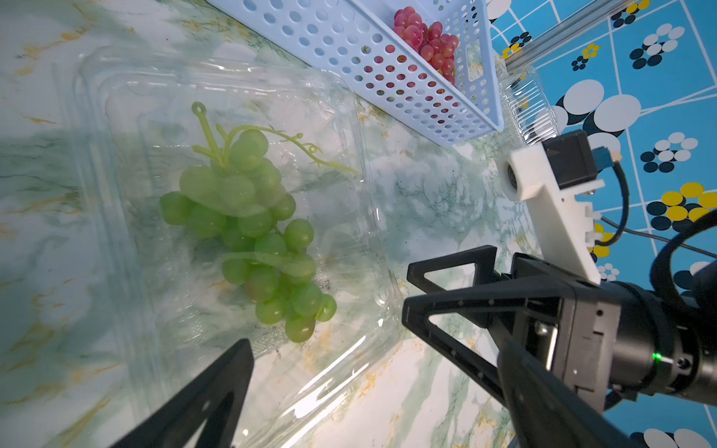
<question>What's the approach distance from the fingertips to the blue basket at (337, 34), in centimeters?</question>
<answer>18.7</answer>
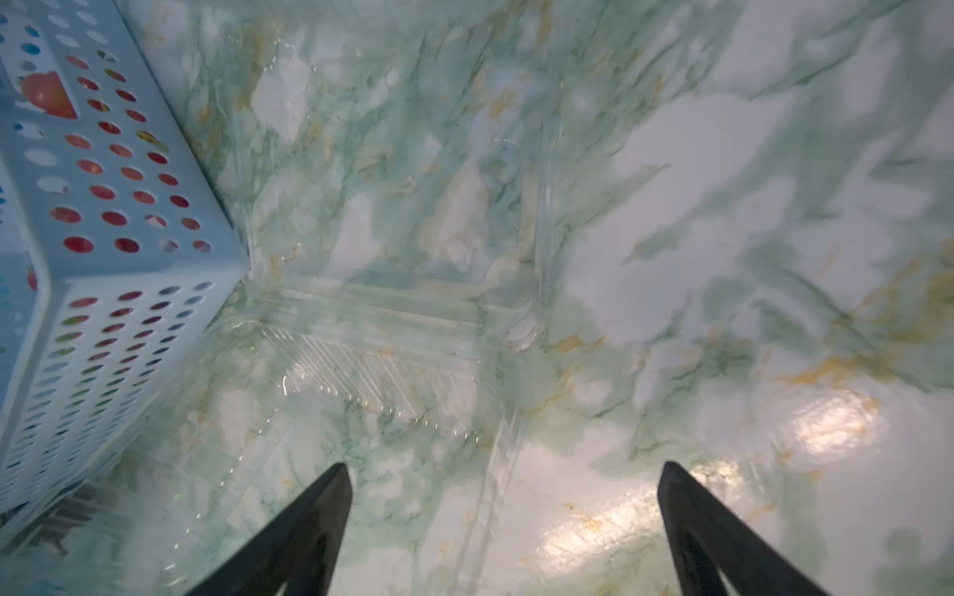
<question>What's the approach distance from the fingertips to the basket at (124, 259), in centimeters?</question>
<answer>8.6</answer>
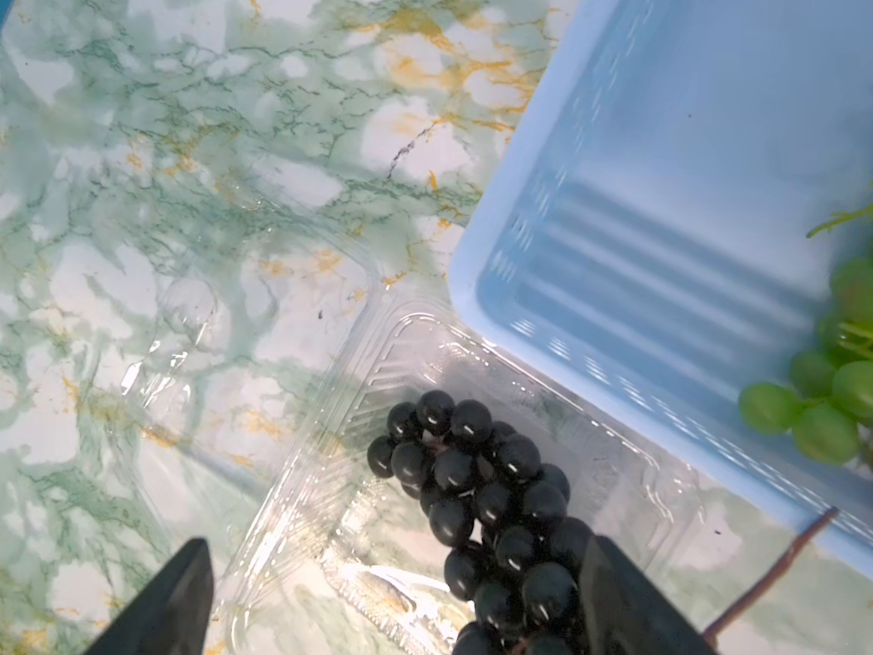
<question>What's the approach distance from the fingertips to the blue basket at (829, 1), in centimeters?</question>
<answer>17.9</answer>
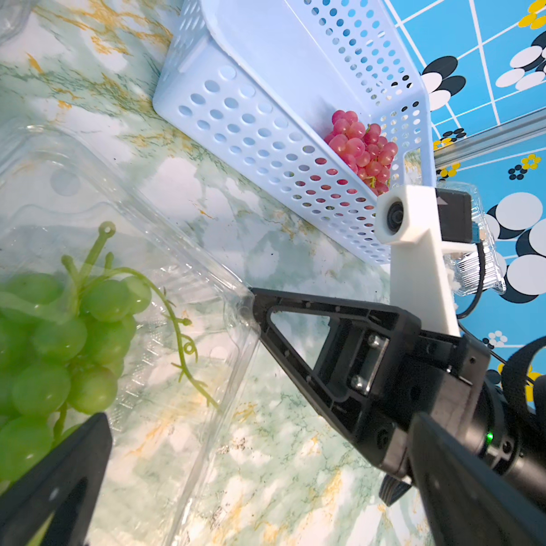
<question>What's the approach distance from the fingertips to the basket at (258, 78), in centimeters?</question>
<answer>12.6</answer>
